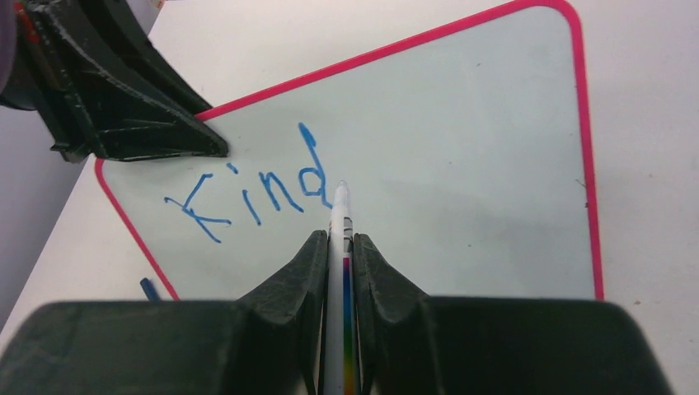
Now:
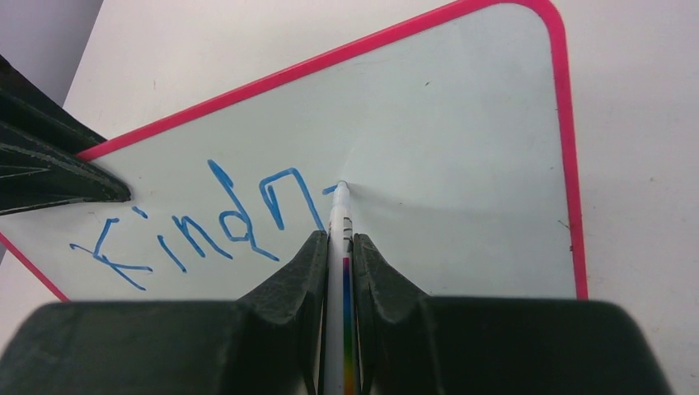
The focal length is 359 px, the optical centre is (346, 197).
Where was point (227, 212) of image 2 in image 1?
[307, 169]
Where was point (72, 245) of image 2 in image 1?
[167, 199]
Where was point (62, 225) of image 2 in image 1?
[158, 183]
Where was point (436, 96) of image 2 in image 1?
[482, 75]
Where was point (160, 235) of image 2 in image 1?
[245, 190]
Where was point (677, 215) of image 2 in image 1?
[675, 202]
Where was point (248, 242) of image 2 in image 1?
[319, 196]
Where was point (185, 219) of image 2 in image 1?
[269, 175]
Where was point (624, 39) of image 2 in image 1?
[622, 59]
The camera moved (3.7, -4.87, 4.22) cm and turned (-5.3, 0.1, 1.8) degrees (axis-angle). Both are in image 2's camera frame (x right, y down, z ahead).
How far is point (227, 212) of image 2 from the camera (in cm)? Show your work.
In image 1: (307, 169)
Lens distortion: small
With the camera's turn undone = (307, 169) rotated by (5.3, -0.1, -1.8) degrees = (305, 137)
Shift in x = 305 − 227 = 78 px
Pixels from centre = 305 − 346 = -41 px
Depth = (focal length × move right − pixels from centre × move ahead) ÷ shift = (359 × 3.7 − (-41) × 4.22) ÷ 78 = (1328.3 − (-173.02)) ÷ 78 = 1501.32 ÷ 78 = 19.2 cm
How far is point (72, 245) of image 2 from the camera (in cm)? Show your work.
In image 1: (167, 199)
Lens distortion: small
With the camera's turn undone = (167, 199) rotated by (5.3, -0.1, -1.8) degrees = (165, 171)
Shift in x = 165 − 72 = 93 px
Pixels from centre = 165 − 346 = -181 px
Depth = (focal length × move right − pixels from centre × move ahead) ÷ shift = (359 × 3.7 − (-181) × 4.22) ÷ 93 = (1328.3 − (-763.82)) ÷ 93 = 2092.12 ÷ 93 = 22.5 cm
